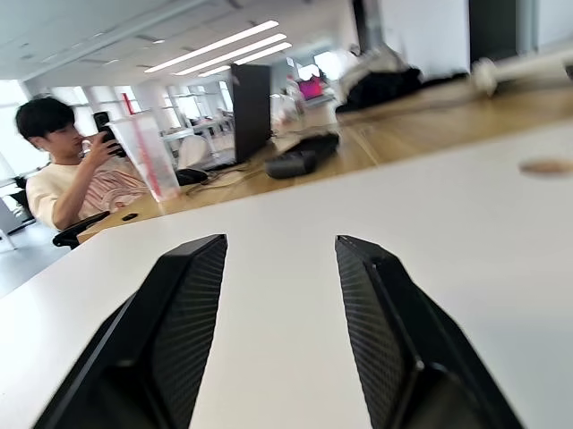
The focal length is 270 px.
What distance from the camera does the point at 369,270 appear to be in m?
0.068

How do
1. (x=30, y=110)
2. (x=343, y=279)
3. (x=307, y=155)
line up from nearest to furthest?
(x=343, y=279) → (x=307, y=155) → (x=30, y=110)

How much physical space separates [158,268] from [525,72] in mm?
739

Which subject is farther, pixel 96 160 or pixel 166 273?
pixel 96 160

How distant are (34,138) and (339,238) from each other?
1262 millimetres

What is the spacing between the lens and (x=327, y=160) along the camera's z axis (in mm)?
542

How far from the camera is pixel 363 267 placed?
0.071 metres

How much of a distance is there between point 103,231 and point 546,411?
2.114 ft

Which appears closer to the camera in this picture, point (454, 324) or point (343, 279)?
point (454, 324)

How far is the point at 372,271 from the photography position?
0.221 feet

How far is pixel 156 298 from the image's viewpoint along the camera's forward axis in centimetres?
6.1

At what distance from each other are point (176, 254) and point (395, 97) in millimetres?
1163

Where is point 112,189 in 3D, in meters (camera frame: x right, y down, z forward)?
(-0.694, -0.159, 1.079)

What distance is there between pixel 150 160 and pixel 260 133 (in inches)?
16.05

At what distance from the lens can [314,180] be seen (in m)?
0.450

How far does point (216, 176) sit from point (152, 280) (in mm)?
679

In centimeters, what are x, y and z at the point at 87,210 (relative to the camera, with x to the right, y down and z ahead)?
(-75.4, -7.0, 102.5)

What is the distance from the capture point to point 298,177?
48.9cm

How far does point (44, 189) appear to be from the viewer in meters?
0.953

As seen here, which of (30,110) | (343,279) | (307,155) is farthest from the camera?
(30,110)

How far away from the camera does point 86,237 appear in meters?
0.570

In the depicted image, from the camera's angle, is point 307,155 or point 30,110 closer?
point 307,155

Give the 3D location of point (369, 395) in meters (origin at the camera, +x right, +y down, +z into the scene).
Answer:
(0.021, 0.043, 0.069)
